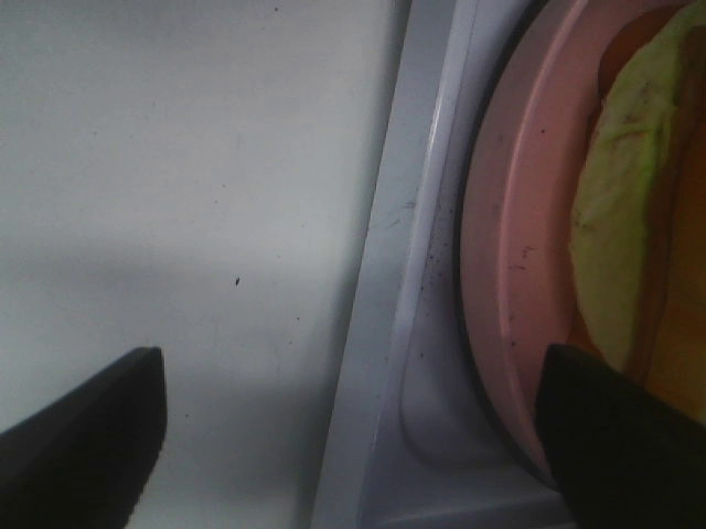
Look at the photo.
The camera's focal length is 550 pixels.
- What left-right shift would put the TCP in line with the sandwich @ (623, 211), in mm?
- Right 97 millimetres
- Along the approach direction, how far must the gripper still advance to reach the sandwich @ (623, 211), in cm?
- Approximately 8.3 centimetres
